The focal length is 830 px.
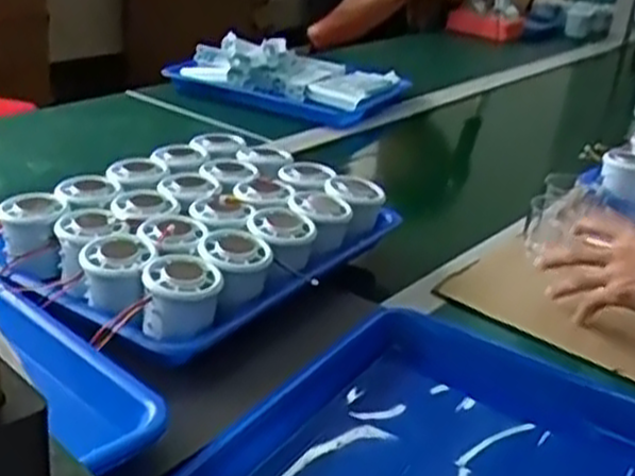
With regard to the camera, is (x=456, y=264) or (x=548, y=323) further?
(x=456, y=264)

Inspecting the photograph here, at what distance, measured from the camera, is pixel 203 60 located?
1331 mm

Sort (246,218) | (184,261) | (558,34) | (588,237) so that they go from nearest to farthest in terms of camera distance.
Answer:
1. (184,261)
2. (246,218)
3. (588,237)
4. (558,34)

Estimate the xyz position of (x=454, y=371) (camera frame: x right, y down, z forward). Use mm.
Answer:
(109, 106, 666)

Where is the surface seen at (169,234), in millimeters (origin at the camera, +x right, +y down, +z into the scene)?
(-117, -3, 658)

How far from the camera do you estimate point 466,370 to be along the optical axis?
0.664 m

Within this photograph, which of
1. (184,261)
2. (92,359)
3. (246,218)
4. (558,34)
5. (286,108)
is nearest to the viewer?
(92,359)

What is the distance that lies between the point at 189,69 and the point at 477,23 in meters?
0.749

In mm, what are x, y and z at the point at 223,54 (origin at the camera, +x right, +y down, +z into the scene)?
(-148, -290, 1319)

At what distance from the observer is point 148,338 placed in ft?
1.911

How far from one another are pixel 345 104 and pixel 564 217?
0.416 meters

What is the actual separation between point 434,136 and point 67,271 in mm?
1504

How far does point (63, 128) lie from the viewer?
1157 millimetres

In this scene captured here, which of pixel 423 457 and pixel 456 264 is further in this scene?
pixel 456 264

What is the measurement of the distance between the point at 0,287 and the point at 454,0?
4.562 ft

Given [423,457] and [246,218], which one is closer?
[423,457]

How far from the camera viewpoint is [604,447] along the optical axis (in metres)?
0.606

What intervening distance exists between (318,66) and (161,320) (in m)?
0.864

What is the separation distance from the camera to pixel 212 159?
0.830m

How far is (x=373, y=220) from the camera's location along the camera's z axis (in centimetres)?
80.2

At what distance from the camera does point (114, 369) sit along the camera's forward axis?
53.9 centimetres

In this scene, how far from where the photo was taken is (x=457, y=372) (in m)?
0.665

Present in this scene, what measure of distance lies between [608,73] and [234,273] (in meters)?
1.481
